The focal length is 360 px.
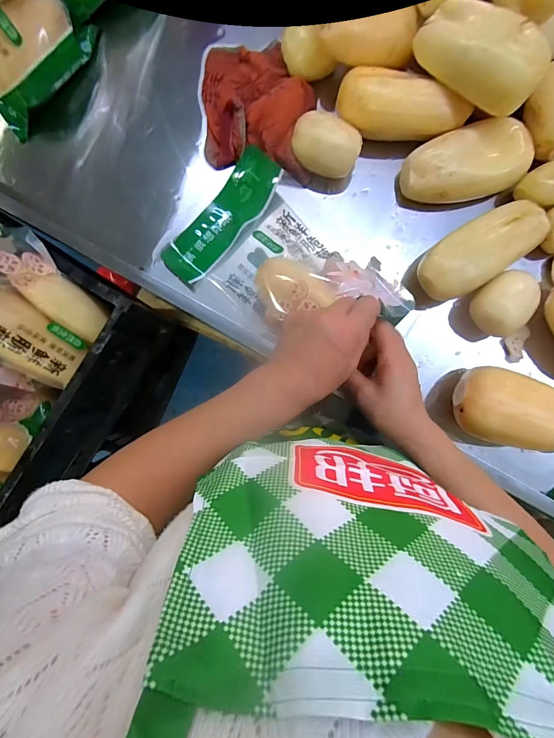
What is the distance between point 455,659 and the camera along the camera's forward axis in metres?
0.14

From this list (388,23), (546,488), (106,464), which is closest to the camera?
(106,464)

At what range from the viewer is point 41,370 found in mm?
477

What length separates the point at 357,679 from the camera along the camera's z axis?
0.13 m

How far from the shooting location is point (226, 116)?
0.47 meters

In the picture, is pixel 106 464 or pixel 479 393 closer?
pixel 106 464

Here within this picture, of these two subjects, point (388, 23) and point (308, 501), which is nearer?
point (308, 501)

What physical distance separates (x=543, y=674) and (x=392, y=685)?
6.7cm

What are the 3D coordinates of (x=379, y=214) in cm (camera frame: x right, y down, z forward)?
(14.1, -21.3, 49.3)

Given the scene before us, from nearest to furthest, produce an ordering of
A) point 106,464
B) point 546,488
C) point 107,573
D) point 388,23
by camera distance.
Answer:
point 107,573 → point 106,464 → point 388,23 → point 546,488

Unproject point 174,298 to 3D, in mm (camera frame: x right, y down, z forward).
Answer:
(-139, -95, 482)

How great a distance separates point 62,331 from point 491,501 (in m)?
0.54

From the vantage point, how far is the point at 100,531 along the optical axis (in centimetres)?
23.0

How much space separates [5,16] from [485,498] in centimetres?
73.3

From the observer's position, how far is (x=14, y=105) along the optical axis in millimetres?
470

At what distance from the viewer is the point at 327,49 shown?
1.408 feet

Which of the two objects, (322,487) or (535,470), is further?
(535,470)

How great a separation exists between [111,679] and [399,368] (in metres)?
0.34

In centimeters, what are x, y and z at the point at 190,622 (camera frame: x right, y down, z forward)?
(-3.5, 10.2, 14.4)

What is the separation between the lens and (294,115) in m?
0.45

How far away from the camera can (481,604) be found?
0.16m

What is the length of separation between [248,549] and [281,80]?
54.8 cm

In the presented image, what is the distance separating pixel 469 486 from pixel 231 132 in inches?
19.92
